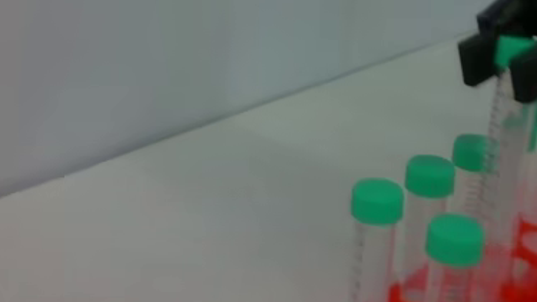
Query: Planning a pinch grasp on the green cap at x=454, y=235: how wide is it?
1) 1.0 centimeters
2) 2.0 centimeters
3) 3.9 centimeters
Result: 2)
Query: Length of the straight line joining the test tube at x=377, y=202 and the green cap at x=454, y=235?
1) 3.5 centimeters
2) 7.7 centimeters
3) 1.6 centimeters
Result: 1)
Query: I want to know how far the test tube at x=377, y=202 is from the camera.
1) 17.2 centimeters
2) 69.1 centimeters
3) 138.2 centimeters
4) 34.5 centimeters
Result: 4)
